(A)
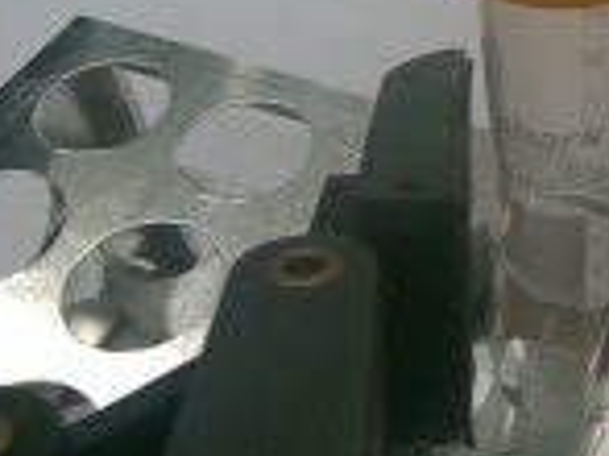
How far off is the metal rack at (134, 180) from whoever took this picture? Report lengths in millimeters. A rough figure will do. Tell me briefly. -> Roughly 119 millimetres from the viewpoint.
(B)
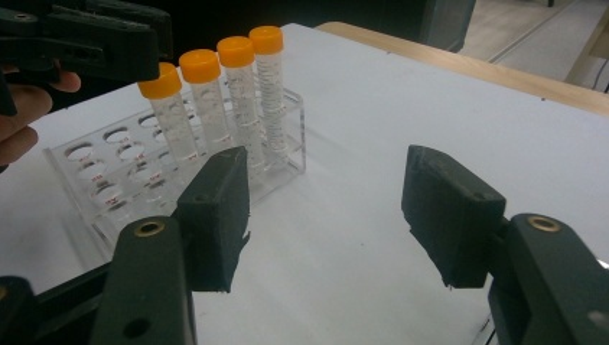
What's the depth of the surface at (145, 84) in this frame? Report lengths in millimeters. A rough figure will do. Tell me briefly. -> 154 millimetres, roughly.
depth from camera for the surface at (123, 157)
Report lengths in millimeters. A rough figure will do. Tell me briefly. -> 197 millimetres, roughly.
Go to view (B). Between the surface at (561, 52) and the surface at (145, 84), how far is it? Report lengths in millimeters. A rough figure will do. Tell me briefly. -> It comes to 2690 millimetres.
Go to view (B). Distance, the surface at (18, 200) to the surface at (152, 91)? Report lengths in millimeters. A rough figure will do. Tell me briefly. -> Looks like 208 millimetres.
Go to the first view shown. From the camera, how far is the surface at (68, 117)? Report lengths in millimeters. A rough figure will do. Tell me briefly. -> About 138 millimetres.
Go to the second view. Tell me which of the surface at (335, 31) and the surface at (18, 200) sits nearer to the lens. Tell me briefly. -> The surface at (18, 200), it seems.
